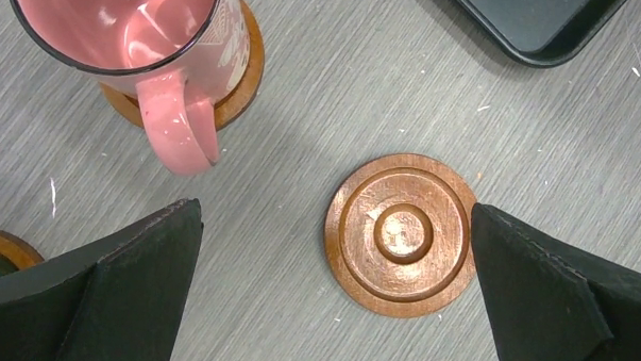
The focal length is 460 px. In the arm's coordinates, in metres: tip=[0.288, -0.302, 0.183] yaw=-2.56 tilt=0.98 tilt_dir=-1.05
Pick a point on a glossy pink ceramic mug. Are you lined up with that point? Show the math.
Glossy pink ceramic mug: at (124, 0)
Going straight down, the gripper lands at: (315, 207)
Error right in the image ≈ -0.116 m
Error up in the image ≈ 0.123 m
Image right, in the arm's axes = (cos(yaw), sin(yaw)) = (cos(-2.56), sin(-2.56)) = (-0.836, -0.549)
Image up, in the arm's axes = (-sin(yaw), cos(yaw)) = (0.549, -0.836)
Move = error right × image right + error up × image up = -0.116 × (-0.836, -0.549) + 0.123 × (0.549, -0.836) = (0.165, -0.039) m
Goal = tip + move = (0.288, -0.302) + (0.165, -0.039) = (0.453, -0.341) m
Length of the move = √(0.165² + (-0.039)²) = 0.170 m
Lined up (within 0.02 m)? 0.170 ≥ 0.02, so no
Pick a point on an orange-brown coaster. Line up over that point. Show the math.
Orange-brown coaster: at (234, 103)
Going straight down, the gripper lands at: (315, 207)
Error right in the image ≈ -0.054 m
Error up in the image ≈ 0.068 m
Image right, in the arm's axes = (cos(yaw), sin(yaw)) = (cos(-2.56), sin(-2.56)) = (-0.836, -0.549)
Image up, in the arm's axes = (-sin(yaw), cos(yaw)) = (0.549, -0.836)
Move = error right × image right + error up × image up = -0.054 × (-0.836, -0.549) + 0.068 × (0.549, -0.836) = (0.082, -0.027) m
Goal = tip + move = (0.288, -0.302) + (0.082, -0.027) = (0.370, -0.329) m
Length of the move = √(0.082² + (-0.027)²) = 0.086 m
Lined up before the move (within 0.02 m)? 0.086 ≥ 0.02, so no
